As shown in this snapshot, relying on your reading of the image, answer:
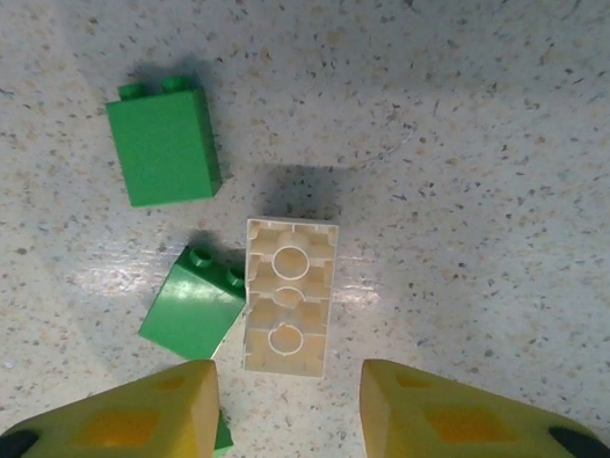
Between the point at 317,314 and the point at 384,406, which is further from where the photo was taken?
the point at 317,314

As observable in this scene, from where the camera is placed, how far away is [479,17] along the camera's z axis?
150 millimetres

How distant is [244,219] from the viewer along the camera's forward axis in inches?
7.04

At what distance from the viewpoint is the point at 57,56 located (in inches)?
6.21

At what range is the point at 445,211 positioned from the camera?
0.574 feet

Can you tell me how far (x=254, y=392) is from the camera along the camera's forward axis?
0.686 ft

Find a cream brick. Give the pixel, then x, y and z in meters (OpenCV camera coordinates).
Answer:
[288,297], at (-0.006, 0.025, 0.166)

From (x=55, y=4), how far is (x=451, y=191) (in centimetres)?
15.8

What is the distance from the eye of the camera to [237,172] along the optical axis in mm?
172

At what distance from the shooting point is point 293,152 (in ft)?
0.552

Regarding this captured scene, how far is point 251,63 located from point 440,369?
149 mm

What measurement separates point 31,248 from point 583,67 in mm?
222

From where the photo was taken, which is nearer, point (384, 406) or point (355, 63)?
point (384, 406)

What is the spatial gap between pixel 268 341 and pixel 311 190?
0.059 m

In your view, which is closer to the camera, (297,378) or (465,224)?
(465,224)

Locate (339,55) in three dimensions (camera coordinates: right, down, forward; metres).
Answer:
(0.012, -0.060, 0.155)

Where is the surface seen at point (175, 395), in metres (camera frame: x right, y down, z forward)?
(-0.021, 0.027, 0.074)

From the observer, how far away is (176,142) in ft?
0.502
